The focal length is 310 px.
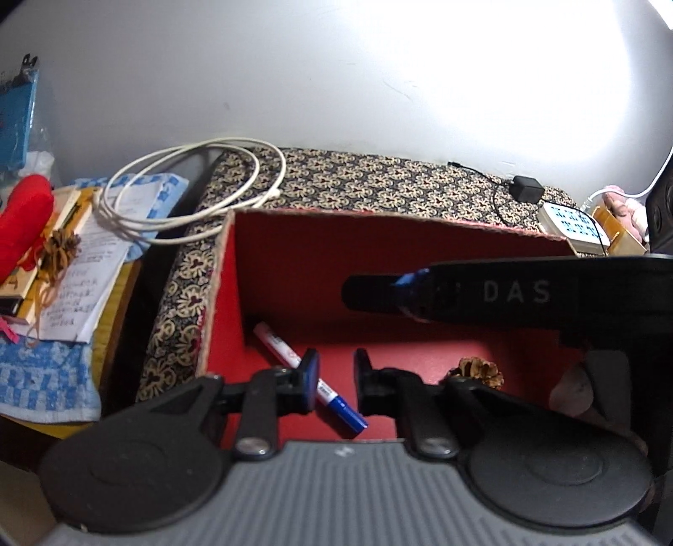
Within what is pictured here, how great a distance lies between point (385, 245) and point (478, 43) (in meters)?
0.45

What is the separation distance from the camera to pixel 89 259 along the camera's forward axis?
0.30 metres

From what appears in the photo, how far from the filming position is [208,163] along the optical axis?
50.8cm

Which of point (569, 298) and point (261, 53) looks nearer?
point (569, 298)

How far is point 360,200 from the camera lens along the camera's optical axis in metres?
0.44

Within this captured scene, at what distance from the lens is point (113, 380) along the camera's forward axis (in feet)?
0.80

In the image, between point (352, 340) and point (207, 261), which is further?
point (207, 261)

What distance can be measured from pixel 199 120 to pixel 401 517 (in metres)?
0.58

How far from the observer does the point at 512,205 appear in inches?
20.37

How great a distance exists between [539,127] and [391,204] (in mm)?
405

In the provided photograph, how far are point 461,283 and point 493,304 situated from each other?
11 mm

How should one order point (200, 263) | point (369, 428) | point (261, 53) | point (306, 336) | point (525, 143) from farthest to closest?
point (525, 143), point (261, 53), point (200, 263), point (306, 336), point (369, 428)

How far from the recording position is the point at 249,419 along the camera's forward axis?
2.73 inches

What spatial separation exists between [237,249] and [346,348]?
5.20 inches

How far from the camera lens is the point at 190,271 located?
30.7 cm

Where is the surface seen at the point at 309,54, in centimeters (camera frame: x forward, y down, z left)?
(39.4, -35.2, 5.8)

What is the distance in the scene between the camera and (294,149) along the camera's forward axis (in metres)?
0.51

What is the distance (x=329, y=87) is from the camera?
1.450ft

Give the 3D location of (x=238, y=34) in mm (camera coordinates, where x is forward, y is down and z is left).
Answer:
(348, -377, 166)

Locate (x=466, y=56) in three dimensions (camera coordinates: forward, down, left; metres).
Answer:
(0.405, -0.382, -0.204)

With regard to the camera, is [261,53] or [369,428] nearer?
[369,428]

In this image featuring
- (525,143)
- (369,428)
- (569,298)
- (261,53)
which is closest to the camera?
(569,298)

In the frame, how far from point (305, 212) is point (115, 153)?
0.53 metres
